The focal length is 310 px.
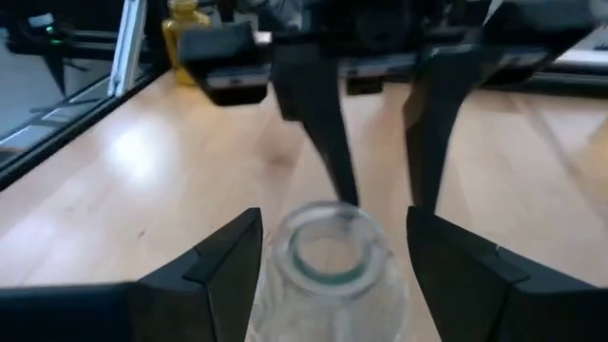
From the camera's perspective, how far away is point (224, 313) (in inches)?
2.64

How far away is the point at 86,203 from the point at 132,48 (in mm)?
245

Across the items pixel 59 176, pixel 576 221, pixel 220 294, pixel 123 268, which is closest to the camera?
pixel 220 294

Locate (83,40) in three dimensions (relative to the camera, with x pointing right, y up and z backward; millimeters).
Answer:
(-363, 214, -506)

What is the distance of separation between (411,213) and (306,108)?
0.214 feet

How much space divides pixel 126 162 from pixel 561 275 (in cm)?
31.1

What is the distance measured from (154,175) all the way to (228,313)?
9.13 inches

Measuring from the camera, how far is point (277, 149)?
0.30 meters

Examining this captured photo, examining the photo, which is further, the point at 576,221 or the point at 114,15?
the point at 114,15

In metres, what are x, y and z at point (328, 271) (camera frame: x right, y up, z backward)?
(0.016, -0.063, -0.192)

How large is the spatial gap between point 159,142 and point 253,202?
0.452 feet

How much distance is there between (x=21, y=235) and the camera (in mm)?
219

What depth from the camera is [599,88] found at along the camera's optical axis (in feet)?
1.24

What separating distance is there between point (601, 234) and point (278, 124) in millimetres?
282

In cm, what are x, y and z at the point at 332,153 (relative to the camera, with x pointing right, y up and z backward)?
(1.4, 0.7, -14.1)

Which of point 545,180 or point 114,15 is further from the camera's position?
point 114,15

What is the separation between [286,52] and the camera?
0.444ft

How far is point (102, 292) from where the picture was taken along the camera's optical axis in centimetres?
3.6

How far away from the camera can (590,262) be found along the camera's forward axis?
0.20 meters

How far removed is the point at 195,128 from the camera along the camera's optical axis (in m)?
0.33

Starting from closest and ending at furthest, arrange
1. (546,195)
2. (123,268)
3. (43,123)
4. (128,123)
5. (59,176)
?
(123,268) < (546,195) < (59,176) < (128,123) < (43,123)

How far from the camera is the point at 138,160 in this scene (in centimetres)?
28.7
